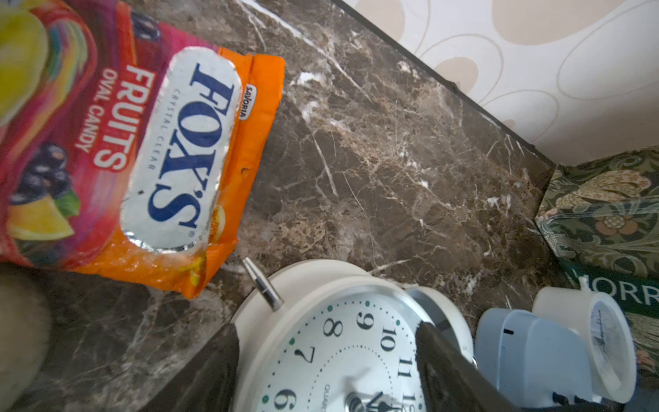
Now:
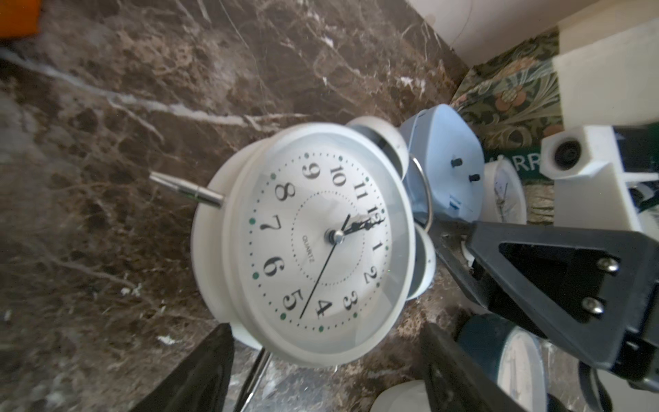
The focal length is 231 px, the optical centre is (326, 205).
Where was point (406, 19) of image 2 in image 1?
[490, 138]
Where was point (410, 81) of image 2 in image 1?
[496, 200]
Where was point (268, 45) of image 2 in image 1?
[378, 202]
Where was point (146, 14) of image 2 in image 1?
[297, 204]
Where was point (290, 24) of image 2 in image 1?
[394, 178]
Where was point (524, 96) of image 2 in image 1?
[635, 227]
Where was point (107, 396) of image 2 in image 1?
out of view
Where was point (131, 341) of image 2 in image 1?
out of view
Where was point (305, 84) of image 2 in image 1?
[405, 230]
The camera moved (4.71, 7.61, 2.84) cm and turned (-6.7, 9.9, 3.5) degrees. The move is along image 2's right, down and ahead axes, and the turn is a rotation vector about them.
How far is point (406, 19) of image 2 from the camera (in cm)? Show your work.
Same point in image 1: (490, 138)
Lens distortion: small, but non-square pixels can throw off triangulation
Estimated depth ≈ 25.0 cm
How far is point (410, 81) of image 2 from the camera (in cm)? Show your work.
Same point in image 1: (496, 200)
Lens distortion: small, but non-square pixels can throw off triangulation
Estimated depth ≈ 24.1 cm
